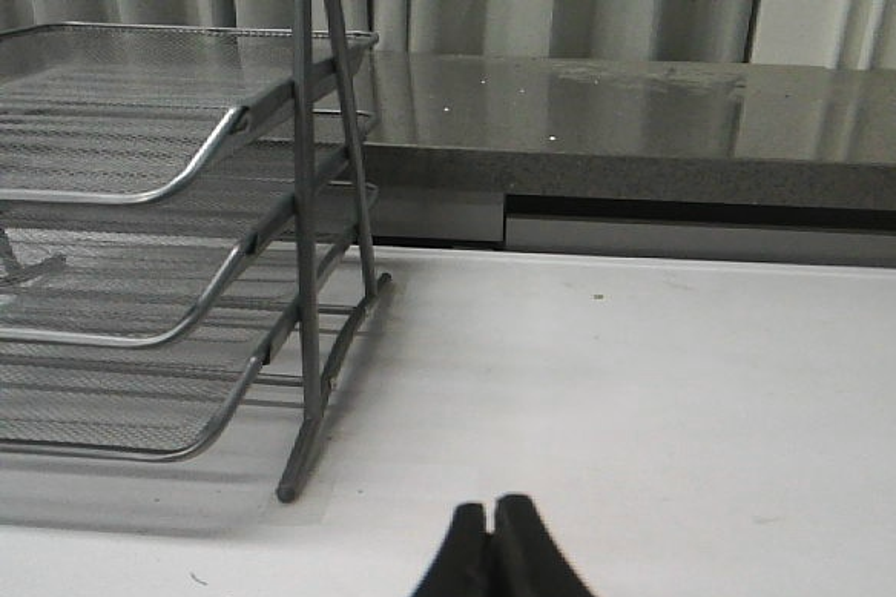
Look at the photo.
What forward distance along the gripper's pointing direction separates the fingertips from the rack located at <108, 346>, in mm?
201
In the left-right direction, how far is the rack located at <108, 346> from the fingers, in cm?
left 16.3
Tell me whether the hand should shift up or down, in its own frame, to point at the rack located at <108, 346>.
down
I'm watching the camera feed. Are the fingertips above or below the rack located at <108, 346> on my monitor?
below
